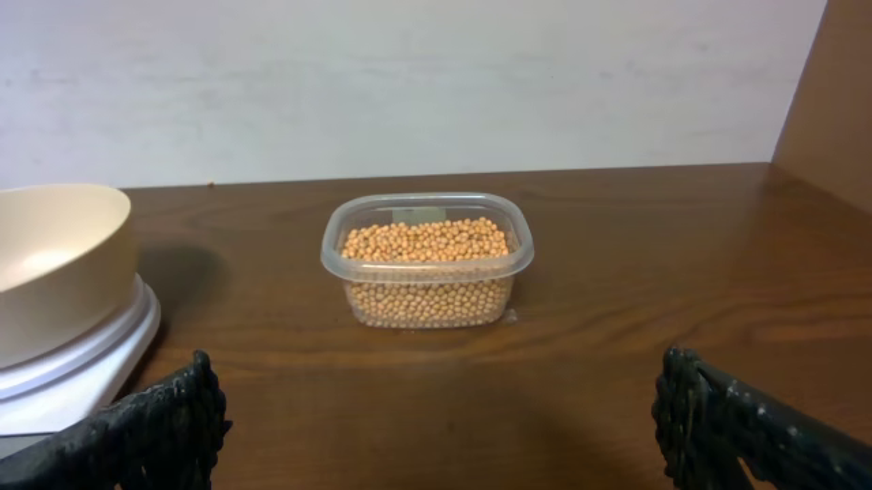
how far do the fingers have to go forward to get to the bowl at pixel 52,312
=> Roughly 14.4 centimetres
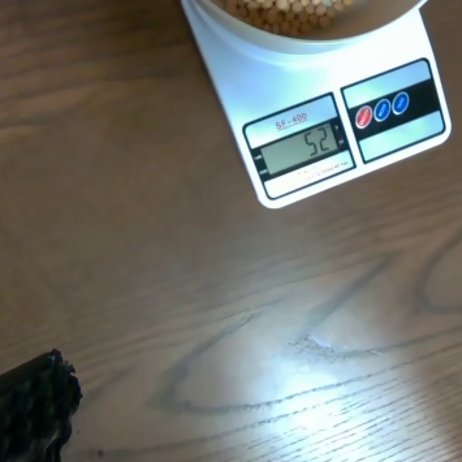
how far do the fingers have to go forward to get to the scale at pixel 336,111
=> Roughly 22.9 centimetres
